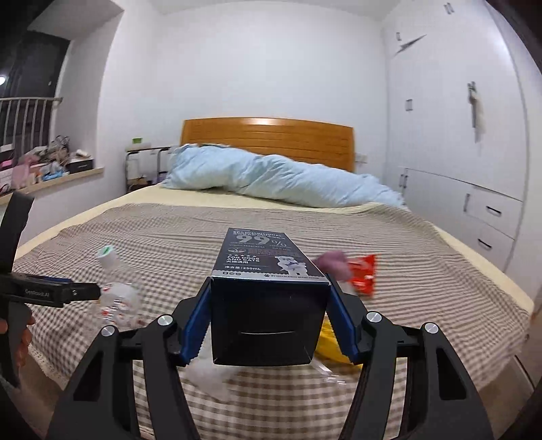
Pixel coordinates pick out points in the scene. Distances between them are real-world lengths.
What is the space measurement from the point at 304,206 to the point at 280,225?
0.33 metres

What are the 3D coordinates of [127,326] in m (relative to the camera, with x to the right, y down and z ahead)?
(-0.178, 0.127, 0.193)

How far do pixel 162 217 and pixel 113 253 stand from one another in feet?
1.61

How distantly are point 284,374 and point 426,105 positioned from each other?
2.00 meters

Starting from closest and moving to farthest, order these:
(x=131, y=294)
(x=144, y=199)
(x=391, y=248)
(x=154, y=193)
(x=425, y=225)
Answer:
1. (x=131, y=294)
2. (x=391, y=248)
3. (x=425, y=225)
4. (x=144, y=199)
5. (x=154, y=193)

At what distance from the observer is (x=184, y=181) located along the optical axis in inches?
48.58

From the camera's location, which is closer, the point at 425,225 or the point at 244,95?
the point at 425,225

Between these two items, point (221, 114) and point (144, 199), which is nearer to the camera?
point (144, 199)

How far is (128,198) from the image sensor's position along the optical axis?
0.99 metres

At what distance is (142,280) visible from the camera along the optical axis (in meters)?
0.33

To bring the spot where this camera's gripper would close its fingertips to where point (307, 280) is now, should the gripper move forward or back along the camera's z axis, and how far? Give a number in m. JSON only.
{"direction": "back", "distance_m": 0.030}

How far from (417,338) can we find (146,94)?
273.3cm

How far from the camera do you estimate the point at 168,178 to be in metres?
1.32

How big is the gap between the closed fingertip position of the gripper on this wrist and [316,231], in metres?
0.57

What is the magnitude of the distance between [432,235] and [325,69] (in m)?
2.03

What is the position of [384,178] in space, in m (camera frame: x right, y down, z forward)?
(1.291, -0.525, 2.058)

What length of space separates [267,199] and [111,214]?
0.77 meters

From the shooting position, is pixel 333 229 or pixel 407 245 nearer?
pixel 407 245

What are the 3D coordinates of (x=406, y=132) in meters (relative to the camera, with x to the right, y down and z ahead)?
(1.319, -0.902, 1.561)

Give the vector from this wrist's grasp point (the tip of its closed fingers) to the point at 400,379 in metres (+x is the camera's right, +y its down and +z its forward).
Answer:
(0.162, 0.156, 0.038)

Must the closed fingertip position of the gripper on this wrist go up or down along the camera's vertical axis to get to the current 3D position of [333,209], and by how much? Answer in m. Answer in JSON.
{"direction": "up", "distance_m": 0.111}

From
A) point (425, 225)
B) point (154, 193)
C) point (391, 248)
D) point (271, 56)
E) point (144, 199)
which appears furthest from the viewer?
point (271, 56)

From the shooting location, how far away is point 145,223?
2.038ft

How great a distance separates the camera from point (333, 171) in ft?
3.40

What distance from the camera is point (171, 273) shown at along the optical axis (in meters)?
0.37

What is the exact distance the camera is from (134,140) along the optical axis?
1.60 meters

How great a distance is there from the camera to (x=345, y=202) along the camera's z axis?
0.93m
